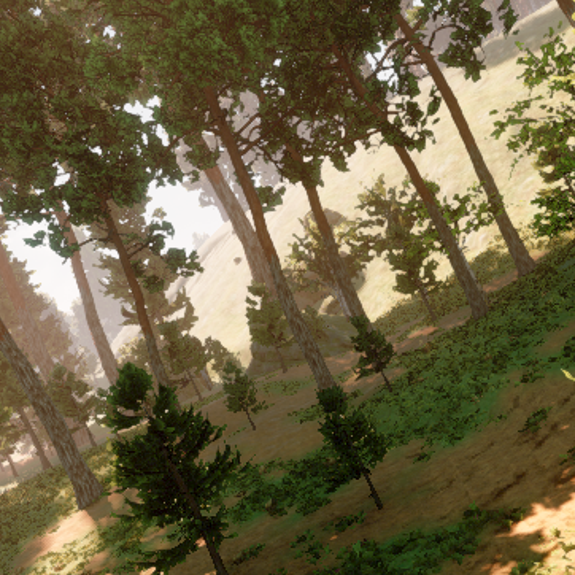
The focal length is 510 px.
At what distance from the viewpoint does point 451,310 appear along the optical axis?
29111 mm

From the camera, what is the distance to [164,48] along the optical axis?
2235 cm

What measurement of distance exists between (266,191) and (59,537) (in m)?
19.0

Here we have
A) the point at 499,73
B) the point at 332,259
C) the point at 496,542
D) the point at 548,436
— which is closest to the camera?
the point at 496,542

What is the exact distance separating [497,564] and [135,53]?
23.3m

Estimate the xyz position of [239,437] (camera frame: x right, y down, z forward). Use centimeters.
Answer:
(-238, 771, 2561)

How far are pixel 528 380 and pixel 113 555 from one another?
53.1 ft

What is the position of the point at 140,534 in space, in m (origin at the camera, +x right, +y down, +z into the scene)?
(-5.72, 9.78, 19.86)

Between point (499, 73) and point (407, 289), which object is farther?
point (499, 73)

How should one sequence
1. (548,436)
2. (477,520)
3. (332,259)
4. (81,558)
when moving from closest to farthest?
(477,520) → (548,436) → (81,558) → (332,259)

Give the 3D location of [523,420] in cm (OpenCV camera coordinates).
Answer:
(703, 397, 1439)

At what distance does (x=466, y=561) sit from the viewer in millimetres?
9125

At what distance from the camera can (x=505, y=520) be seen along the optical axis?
31.7 ft

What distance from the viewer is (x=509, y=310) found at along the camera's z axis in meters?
22.1

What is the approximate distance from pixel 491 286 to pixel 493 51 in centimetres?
6193

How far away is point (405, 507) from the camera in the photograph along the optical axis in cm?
1280

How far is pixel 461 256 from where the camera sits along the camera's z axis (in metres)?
24.6

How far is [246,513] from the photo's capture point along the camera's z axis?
17607mm

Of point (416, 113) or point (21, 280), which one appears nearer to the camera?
point (416, 113)

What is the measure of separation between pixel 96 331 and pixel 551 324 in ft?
122

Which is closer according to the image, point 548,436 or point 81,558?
point 548,436

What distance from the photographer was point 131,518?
11.8m

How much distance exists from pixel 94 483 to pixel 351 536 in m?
17.3
